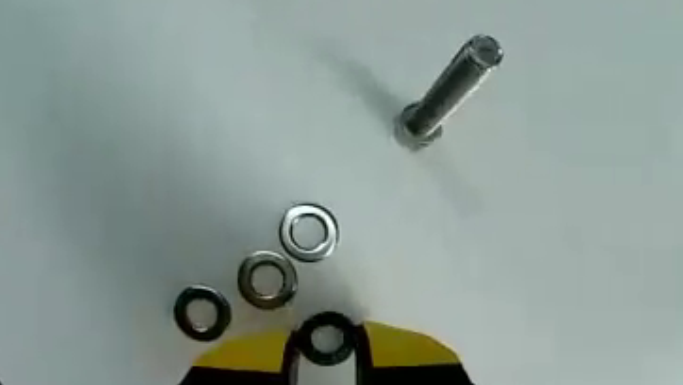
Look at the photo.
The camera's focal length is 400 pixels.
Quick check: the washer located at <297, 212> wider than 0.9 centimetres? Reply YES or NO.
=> YES.
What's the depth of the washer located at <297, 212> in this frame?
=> That's 13.1 centimetres.
